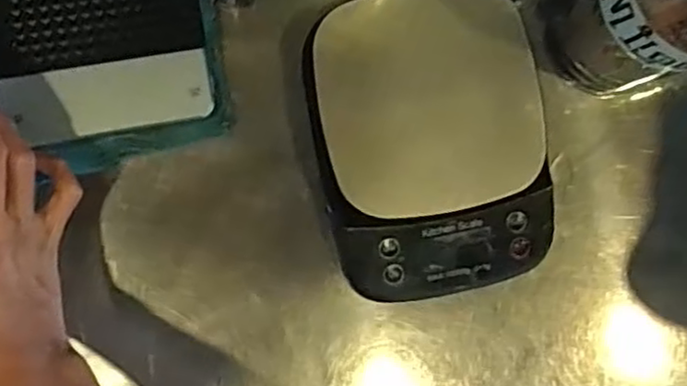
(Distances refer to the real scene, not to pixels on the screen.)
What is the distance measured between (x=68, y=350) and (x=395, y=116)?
24.2cm

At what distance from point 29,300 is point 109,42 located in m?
0.162

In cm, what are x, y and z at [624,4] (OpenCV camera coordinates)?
(15.3, -10.3, 37.2)

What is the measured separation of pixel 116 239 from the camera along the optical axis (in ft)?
1.500

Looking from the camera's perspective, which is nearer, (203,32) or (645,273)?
(203,32)

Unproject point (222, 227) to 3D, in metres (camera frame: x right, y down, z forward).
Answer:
(-0.081, 0.023, 0.466)

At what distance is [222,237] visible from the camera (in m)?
0.466

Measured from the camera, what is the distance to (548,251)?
1.589 feet

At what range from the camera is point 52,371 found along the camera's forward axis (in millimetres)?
368

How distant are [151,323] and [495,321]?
232 millimetres

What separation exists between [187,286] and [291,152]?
11.3 centimetres

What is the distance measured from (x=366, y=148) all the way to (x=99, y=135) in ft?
0.555

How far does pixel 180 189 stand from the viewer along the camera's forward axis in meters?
0.462

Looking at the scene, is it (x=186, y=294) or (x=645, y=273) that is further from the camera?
(x=645, y=273)

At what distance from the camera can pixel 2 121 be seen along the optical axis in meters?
0.377

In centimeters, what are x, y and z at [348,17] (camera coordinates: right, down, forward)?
(0.3, -11.3, 44.5)

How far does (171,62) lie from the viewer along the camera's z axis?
43.6 centimetres

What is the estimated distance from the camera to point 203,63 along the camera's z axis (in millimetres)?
439

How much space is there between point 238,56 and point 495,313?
24.9 cm

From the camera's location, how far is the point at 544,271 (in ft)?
1.577
